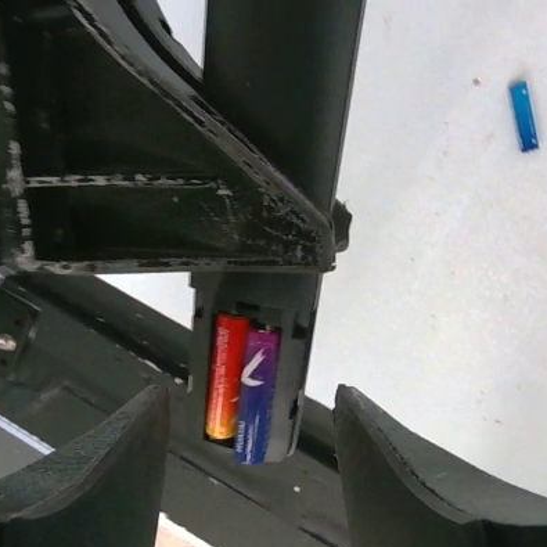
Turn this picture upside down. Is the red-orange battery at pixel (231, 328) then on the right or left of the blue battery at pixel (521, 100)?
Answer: Right
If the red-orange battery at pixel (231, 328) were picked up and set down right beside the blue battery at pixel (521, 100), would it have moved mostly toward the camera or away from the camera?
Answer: Away from the camera
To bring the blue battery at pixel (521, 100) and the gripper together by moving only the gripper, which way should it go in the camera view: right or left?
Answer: Right
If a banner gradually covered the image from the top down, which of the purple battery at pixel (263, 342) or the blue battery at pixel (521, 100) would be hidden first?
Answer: The blue battery
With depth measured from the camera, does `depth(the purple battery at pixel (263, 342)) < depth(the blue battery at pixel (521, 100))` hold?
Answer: Yes
